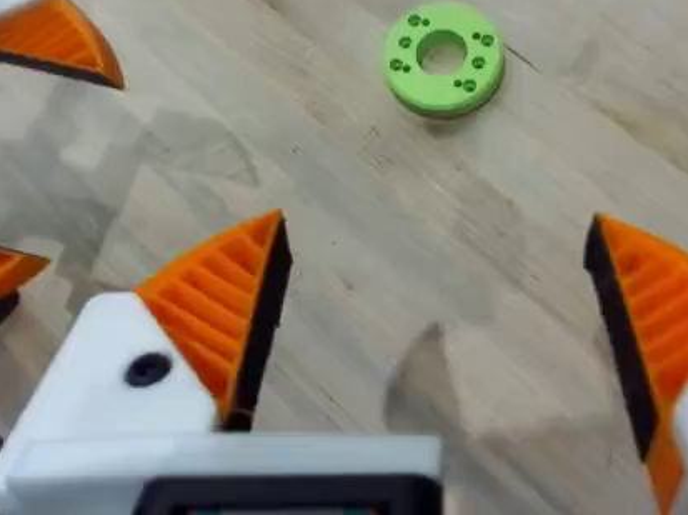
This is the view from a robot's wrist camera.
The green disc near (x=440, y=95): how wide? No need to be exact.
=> The green disc near (x=440, y=95) measures 9 cm across.
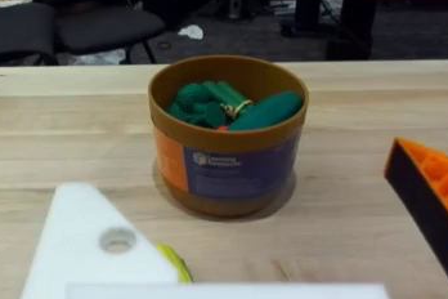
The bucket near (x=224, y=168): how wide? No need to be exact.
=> The bucket near (x=224, y=168) measures 12 cm across.
